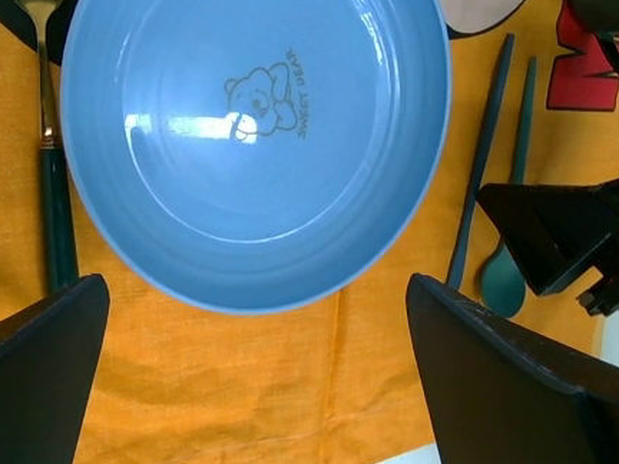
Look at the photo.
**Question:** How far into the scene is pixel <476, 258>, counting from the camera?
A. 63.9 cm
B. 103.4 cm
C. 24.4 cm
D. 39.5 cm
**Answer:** D

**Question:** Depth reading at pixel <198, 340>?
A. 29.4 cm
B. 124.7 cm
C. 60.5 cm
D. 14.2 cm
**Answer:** A

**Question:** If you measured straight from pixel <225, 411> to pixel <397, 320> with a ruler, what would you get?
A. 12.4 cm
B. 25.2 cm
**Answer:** A

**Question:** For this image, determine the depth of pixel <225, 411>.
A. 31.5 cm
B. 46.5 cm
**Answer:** A

